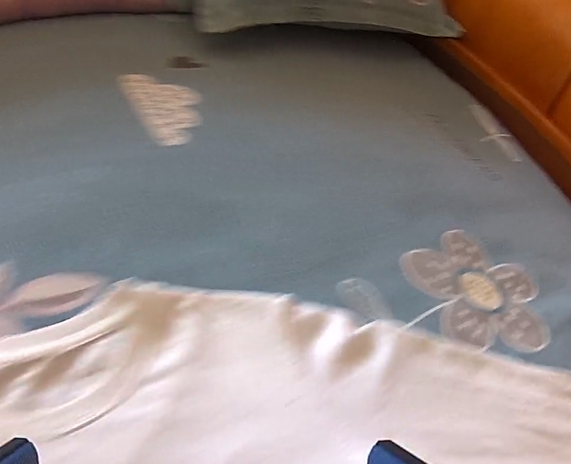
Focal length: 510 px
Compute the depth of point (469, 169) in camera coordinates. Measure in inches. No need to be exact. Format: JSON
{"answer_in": 24}

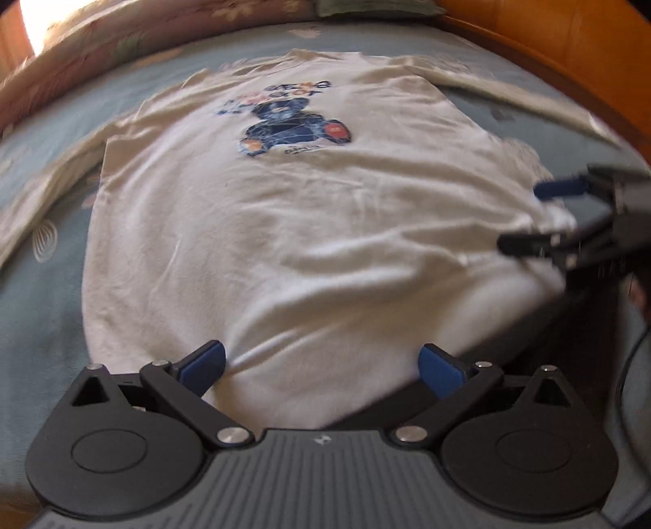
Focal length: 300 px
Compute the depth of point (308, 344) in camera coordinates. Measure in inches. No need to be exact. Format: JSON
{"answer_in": 6}

